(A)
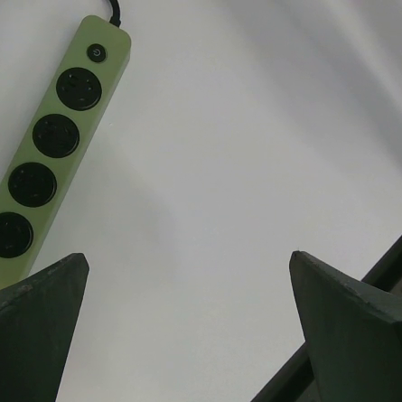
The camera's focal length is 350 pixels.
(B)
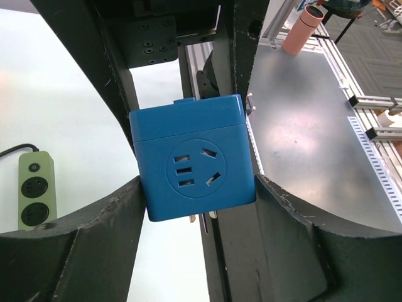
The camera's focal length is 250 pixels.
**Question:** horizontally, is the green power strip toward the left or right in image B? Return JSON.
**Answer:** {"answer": "left"}

